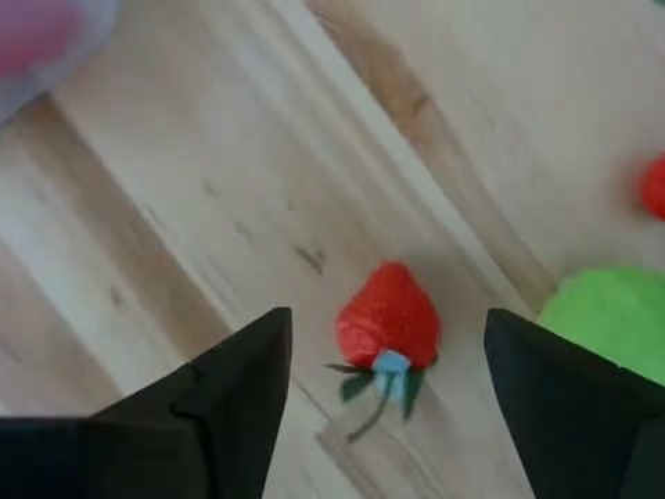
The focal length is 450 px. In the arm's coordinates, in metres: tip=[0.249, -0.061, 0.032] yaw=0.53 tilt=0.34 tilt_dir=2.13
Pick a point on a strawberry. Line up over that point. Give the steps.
Strawberry: at (385, 319)
Spot straight below the gripper: (395, 321)
Offset right in the picture ≈ -0.002 m
Offset up in the picture ≈ 0.000 m
Picture right, in the arm's axes = (cos(yaw), sin(yaw)) = (cos(0.53), sin(0.53)) = (0.863, 0.506)
Picture up, in the arm's axes = (-sin(yaw), cos(yaw)) = (-0.506, 0.863)
Move = offset right × picture right + offset up × picture up = -0.002 × (0.863, 0.506) + 0.000 × (-0.506, 0.863) = (-0.002, -0.001) m
Goal = tip + move = (0.249, -0.061) + (-0.002, -0.001) = (0.247, -0.062) m
Length of the move = √((-0.002)² + (-0.001)²) = 0.002 m
Already lined up (within 0.02 m)? 0.002 < 0.02, so yes
